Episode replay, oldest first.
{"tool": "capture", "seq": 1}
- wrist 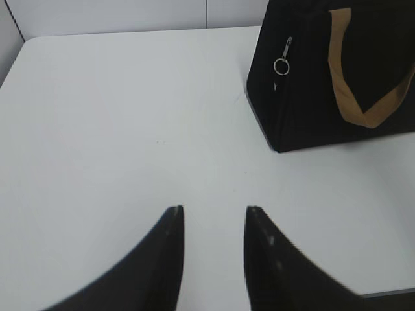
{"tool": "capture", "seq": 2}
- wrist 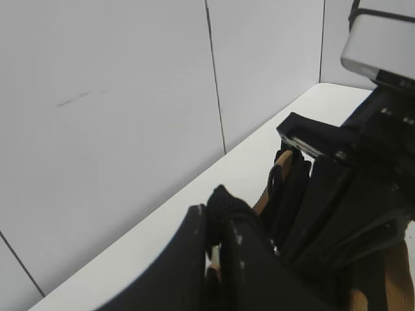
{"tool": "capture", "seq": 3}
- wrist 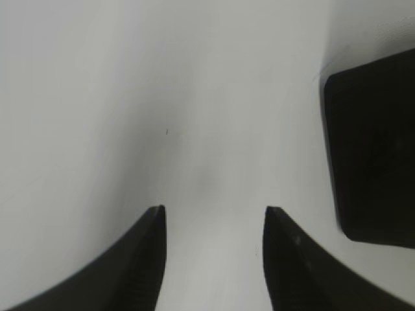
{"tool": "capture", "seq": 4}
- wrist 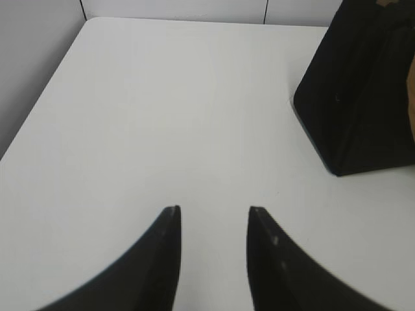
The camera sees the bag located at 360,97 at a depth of 0.35 meters.
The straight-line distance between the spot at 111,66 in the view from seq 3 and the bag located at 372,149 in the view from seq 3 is 0.24 meters.
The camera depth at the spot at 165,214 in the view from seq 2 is 0.53 meters.
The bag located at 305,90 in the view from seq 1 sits 0.37 meters from the camera.
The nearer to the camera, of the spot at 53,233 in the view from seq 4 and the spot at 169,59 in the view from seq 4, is the spot at 53,233 in the view from seq 4.
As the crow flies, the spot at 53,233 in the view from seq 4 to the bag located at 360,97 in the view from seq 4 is 0.38 meters.
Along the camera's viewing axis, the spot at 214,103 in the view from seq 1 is 0.53 meters out.
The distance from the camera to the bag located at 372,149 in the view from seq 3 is 0.24 meters.
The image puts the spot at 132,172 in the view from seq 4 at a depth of 0.43 meters.
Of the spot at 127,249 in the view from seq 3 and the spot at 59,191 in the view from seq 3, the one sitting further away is the spot at 59,191 in the view from seq 3.
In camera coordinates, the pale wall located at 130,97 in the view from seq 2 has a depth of 0.46 meters.
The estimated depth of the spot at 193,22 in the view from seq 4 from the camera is 0.69 meters.
